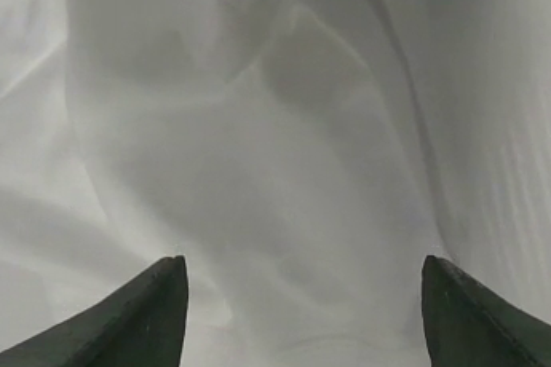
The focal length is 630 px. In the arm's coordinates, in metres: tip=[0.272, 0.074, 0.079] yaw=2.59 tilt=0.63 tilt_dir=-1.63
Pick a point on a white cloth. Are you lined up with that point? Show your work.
White cloth: at (305, 53)
Spot straight below the gripper: (370, 186)
Offset right in the picture ~ -0.022 m
Offset up in the picture ~ 0.043 m
Picture right, in the arm's axes = (cos(yaw), sin(yaw)) = (cos(2.59), sin(2.59)) = (-0.852, 0.524)
Picture up, in the arm's axes = (-sin(yaw), cos(yaw)) = (-0.524, -0.852)
Move = offset right * picture right + offset up * picture up = -0.022 * (-0.852, 0.524) + 0.043 * (-0.524, -0.852) = (-0.004, -0.048) m
New position = tip + move = (0.272, 0.074) + (-0.004, -0.048) = (0.268, 0.026) m
Distance to move = sqrt((-0.004)**2 + (-0.048)**2) = 0.048 m
Lined up (within 0.02 m)? 0.048 >= 0.02, so no
